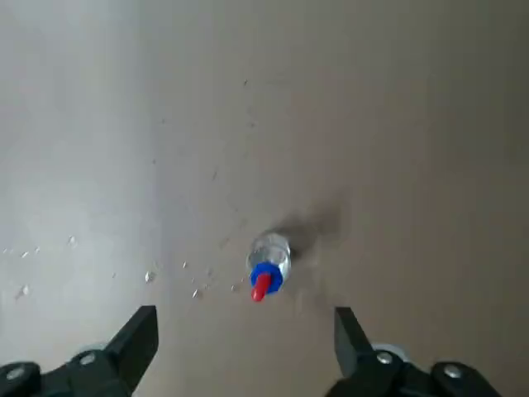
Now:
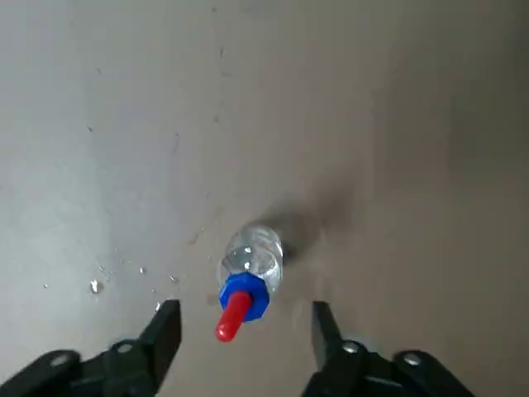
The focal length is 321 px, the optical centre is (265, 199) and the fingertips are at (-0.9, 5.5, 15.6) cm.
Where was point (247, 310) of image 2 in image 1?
[268, 285]
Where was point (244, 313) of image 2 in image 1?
[267, 287]
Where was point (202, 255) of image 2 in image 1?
[230, 254]
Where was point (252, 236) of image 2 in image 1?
[269, 239]
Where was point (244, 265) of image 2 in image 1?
[265, 258]
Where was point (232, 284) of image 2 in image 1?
[259, 268]
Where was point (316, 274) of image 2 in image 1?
[315, 269]
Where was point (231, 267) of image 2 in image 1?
[255, 261]
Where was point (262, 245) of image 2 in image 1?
[277, 246]
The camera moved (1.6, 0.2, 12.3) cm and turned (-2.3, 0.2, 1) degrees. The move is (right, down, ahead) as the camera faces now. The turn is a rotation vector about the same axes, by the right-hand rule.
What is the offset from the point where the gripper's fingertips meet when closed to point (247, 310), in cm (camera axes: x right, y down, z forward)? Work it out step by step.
Same point in image 1: (268, 285)
Lens distortion: small
With the camera's turn undone = (268, 285) rotated by (2.3, -0.2, -1) degrees = (268, 271)
Shift in y = 271 − 310 = -39 px
Pixels from centre = 271 − 199 = 72 px
Depth = (focal length × move down − pixels from centre × move ahead) ÷ shift = (321 × 0.2 − 72 × 12.3) ÷ (-39) = (64.2 − 885.6) ÷ (-39) = -821.4 ÷ (-39) = 21.1 cm
Right of the camera = (x − centre x) × depth ÷ focal length = (247 − 265) × 21.1 ÷ 321 = -1.2 cm
Down from the camera = (y − centre y) × depth ÷ focal length = (310 − 199) × 21.1 ÷ 321 = 7.3 cm
Offset = (right, down, depth) − fingertips = (-1.2, 7.3, 21.1) − (-0.9, 5.5, 15.6) = (-0.3, 1.8, 5.5) cm
If I closed now, would that point be between the fingertips? no
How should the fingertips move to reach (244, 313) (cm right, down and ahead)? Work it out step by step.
Same point in image 1: (267, 287)
Lens distortion: small
With the camera's turn undone = (267, 287) rotated by (2.3, -0.2, -1) degrees = (267, 273)
Shift in y = 273 − 313 = -40 px
Pixels from centre = 273 − 199 = 74 px
Depth = (focal length × move down − pixels from centre × move ahead) ÷ shift = (321 × 0.2 − 74 × 12.3) ÷ (-40) = (64.2 − 910.2) ÷ (-40) = -846 ÷ (-40) = 21.1 cm
Right of the camera = (x − centre x) × depth ÷ focal length = (244 − 265) × 21.1 ÷ 321 = -1.4 cm
Down from the camera = (y − centre y) × depth ÷ focal length = (313 − 199) × 21.1 ÷ 321 = 7.5 cm
Offset = (right, down, depth) − fingertips = (-1.4, 7.5, 21.1) − (-0.9, 5.5, 15.6) = (-0.5, 2.0, 5.5) cm
If I closed now, would that point be between the fingertips? no
